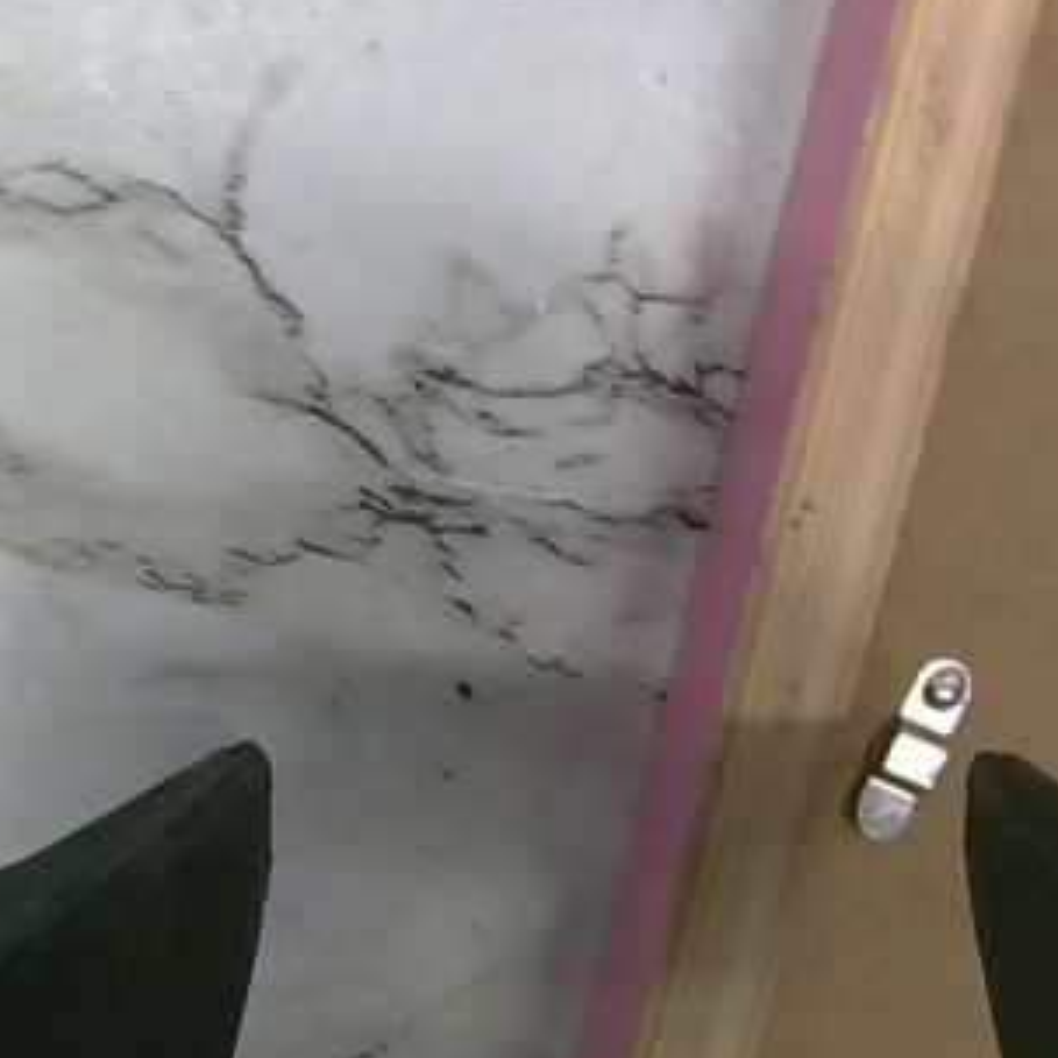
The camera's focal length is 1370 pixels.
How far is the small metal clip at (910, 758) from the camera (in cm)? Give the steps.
Real size ≈ 2.4 cm
Opposite edges: (871, 839), (958, 664)
Size in pixels = √((958 − 871)² + (839 − 664)²) = 195 px
Depth = focal length × real size ÷ size in pixels = 1370 × 2.4 ÷ 195 = 16.9 cm
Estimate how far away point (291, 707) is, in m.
0.159
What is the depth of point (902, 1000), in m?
0.180
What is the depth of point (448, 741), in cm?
16.5
